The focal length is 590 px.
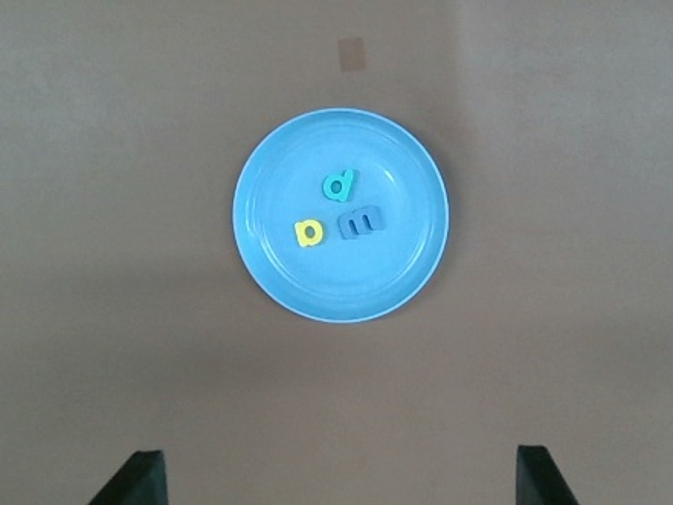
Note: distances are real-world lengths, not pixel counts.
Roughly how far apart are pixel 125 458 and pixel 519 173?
48.9 centimetres

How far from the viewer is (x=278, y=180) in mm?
558

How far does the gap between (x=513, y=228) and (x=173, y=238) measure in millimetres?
329

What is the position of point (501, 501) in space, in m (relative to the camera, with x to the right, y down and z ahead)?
(0.168, 0.253, 0.596)

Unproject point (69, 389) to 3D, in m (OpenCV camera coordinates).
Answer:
(-0.270, 0.139, 0.623)

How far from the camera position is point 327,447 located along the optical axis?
60.5 centimetres

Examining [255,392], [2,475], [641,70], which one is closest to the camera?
[641,70]

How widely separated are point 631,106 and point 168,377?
0.520 m

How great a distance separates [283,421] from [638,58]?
48.9 cm

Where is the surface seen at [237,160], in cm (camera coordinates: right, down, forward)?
(-9.4, -8.7, 57.0)

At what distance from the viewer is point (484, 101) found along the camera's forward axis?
0.538 meters

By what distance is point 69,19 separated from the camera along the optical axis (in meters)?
0.566

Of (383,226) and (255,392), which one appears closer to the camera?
(383,226)

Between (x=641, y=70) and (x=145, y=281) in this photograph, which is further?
(x=145, y=281)

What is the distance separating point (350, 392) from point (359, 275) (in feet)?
0.397

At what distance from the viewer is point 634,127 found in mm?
528

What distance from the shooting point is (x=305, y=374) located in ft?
1.954

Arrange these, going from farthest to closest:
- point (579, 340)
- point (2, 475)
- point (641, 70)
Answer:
point (2, 475), point (579, 340), point (641, 70)

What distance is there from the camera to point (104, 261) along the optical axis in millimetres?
598

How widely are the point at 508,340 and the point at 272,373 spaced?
23.6 centimetres

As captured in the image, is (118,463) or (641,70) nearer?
(641,70)

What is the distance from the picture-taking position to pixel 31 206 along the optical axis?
0.597 meters

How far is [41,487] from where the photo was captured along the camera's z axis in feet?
2.108
